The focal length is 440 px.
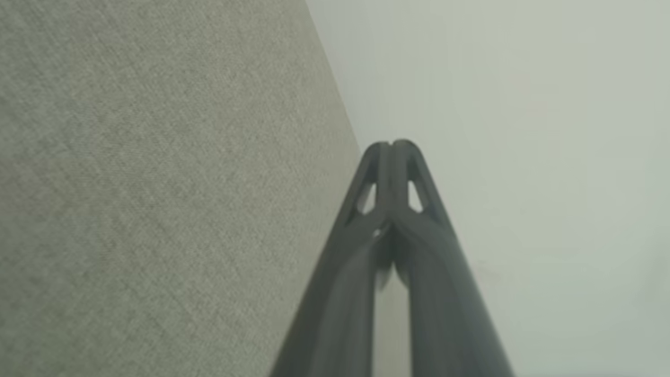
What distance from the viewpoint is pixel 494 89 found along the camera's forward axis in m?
0.643

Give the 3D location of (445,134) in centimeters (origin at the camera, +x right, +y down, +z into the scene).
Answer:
(18.2, -9.0, 71.5)

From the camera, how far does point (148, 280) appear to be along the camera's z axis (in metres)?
0.205

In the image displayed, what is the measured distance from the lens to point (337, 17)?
0.617 meters

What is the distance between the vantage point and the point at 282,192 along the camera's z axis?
30.8 centimetres

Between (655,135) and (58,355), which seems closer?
(58,355)

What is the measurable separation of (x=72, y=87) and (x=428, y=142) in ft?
1.990

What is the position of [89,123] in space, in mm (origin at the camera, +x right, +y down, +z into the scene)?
(-92, -26, 182)

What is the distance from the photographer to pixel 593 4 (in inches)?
20.77

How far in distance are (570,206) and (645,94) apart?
0.248 metres

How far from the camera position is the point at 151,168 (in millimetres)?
208

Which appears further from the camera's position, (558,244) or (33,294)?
(558,244)

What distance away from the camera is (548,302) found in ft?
3.132

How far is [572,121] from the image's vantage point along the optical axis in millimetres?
654

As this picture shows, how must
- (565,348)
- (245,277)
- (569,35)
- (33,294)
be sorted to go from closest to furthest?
1. (33,294)
2. (245,277)
3. (569,35)
4. (565,348)

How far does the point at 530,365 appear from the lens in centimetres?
112.0

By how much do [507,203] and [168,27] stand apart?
70.4cm

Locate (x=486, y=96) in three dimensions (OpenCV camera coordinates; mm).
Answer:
(235, -143, 654)

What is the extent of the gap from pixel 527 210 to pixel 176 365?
718 millimetres

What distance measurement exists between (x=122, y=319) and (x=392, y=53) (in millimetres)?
535

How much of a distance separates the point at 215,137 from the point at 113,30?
0.242 ft

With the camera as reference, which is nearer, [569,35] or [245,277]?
[245,277]

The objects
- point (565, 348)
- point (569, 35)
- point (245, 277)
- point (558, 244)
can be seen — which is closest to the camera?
point (245, 277)
